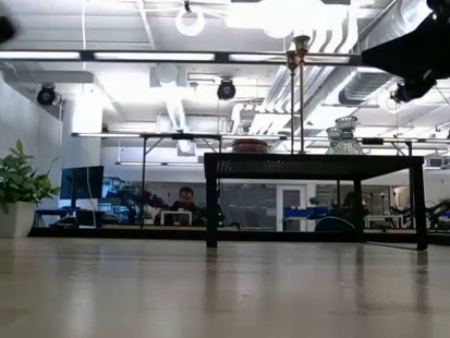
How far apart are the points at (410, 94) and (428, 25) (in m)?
0.115
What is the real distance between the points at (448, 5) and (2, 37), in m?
0.486
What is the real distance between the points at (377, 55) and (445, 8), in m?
0.095
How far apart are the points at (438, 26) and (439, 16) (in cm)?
7.1
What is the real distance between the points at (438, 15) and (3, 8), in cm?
49.0
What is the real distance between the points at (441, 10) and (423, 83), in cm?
9.2
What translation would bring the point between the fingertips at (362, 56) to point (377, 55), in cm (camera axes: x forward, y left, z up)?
-1.3, -1.3, -0.3
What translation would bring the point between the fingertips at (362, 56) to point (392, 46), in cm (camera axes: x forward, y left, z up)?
-2.1, -2.7, 0.4
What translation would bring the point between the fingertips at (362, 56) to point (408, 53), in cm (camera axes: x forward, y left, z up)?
-2.9, -4.0, -0.8
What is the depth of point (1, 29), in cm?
33.4
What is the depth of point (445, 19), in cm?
43.0
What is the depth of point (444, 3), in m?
0.421
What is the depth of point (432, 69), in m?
0.441
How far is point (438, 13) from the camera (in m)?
0.438
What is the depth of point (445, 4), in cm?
41.9
